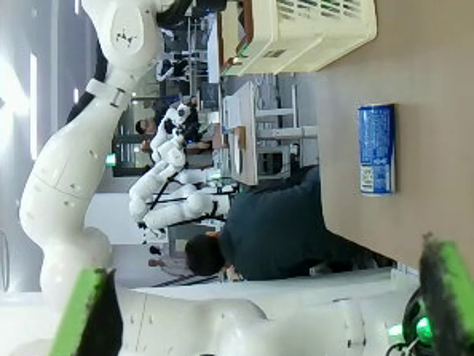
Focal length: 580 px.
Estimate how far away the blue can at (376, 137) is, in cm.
85.4
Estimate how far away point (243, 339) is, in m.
0.907
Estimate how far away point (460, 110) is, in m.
0.642
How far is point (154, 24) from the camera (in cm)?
88.0
